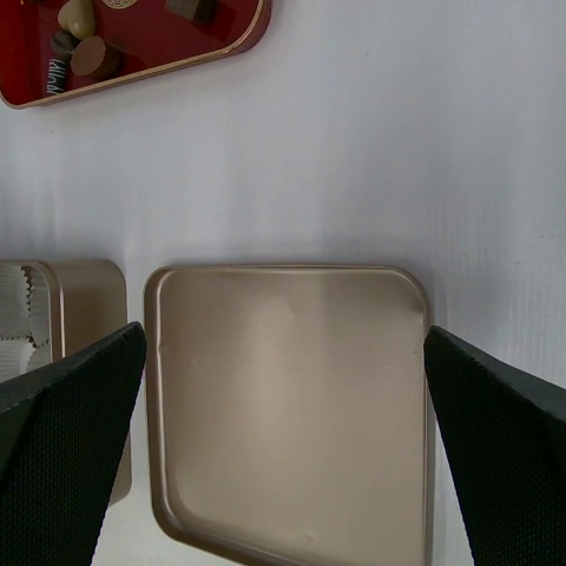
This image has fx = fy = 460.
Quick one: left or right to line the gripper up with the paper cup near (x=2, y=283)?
Left
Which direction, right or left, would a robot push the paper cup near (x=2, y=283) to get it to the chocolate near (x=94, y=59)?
Right
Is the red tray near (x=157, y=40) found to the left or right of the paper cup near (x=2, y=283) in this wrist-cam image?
Right
